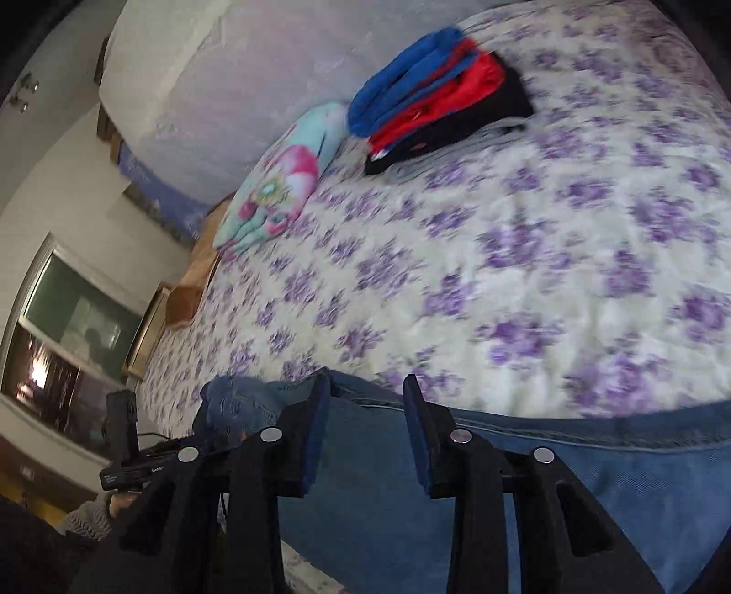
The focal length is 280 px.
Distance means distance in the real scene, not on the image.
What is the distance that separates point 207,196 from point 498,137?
4.186 ft

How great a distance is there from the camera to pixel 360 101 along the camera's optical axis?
31.3 centimetres

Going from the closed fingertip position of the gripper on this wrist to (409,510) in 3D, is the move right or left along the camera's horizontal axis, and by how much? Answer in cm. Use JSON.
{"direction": "right", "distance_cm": 2.7}

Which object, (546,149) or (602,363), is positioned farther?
(546,149)

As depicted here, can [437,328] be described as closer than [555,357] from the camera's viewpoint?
No

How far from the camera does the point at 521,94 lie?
0.821 feet

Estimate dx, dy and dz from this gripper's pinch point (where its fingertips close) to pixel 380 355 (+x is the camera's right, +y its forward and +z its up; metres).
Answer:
(0.011, 0.128, -0.004)

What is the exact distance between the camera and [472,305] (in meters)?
0.222

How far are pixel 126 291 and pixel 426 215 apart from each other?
192.7cm

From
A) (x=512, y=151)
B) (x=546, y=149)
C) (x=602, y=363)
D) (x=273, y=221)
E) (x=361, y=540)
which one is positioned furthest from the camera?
(x=273, y=221)

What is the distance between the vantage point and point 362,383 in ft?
0.780

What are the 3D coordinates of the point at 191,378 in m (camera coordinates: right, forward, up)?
(-0.406, 0.548, -0.153)

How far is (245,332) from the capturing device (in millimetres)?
456

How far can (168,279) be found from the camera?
5.097ft

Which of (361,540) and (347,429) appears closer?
(361,540)

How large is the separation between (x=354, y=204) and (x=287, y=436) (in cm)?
43.9

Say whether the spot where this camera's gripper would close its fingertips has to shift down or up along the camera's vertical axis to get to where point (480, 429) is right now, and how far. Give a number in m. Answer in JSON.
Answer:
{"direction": "down", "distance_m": 0.037}

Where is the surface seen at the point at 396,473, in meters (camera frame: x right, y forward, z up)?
(0.020, 0.172, -0.112)

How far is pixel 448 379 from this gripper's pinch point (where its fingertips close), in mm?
96

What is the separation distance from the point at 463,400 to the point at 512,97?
0.372 m

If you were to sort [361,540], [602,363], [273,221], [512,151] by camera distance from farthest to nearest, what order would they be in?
[273,221]
[512,151]
[361,540]
[602,363]

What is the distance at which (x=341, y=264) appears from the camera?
0.387m

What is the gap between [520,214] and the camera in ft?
0.766

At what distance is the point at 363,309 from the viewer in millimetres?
309

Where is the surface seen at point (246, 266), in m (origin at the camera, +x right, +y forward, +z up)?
(-0.299, 0.648, 0.113)

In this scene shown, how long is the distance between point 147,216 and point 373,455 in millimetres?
2096

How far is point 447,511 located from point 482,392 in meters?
0.087
